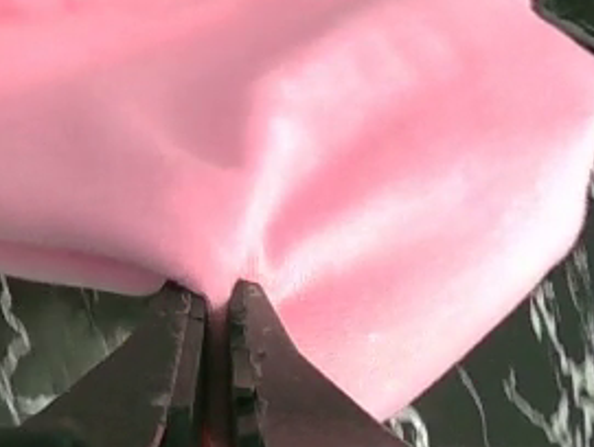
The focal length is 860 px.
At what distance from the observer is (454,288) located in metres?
0.188

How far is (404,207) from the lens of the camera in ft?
0.595

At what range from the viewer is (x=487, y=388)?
1.455 feet

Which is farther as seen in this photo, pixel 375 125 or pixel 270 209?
pixel 375 125

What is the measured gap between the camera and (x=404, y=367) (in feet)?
0.585

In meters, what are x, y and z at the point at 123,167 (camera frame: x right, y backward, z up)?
(-0.034, -0.165, 0.011)

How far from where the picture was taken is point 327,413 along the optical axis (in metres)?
0.088

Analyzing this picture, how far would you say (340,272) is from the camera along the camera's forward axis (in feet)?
0.550

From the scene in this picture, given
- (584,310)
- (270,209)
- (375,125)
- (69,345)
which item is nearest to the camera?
(270,209)

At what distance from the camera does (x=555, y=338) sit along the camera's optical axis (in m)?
0.484

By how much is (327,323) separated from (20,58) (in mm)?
121

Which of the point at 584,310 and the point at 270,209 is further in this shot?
the point at 584,310

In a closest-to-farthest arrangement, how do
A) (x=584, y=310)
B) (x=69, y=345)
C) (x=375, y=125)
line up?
(x=375, y=125) < (x=69, y=345) < (x=584, y=310)

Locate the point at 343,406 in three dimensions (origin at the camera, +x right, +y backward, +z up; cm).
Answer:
(0.5, -9.1, -1.9)

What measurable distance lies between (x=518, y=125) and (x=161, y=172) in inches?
3.76

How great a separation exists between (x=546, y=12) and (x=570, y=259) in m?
0.299

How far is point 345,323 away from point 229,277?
0.121 ft

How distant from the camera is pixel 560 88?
0.222m

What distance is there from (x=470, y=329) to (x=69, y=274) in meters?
0.088

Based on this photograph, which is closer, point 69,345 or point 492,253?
point 492,253

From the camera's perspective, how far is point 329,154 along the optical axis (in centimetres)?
17.7

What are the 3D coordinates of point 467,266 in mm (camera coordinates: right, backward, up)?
(37, -191, -9)

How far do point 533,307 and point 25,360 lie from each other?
11.33 inches
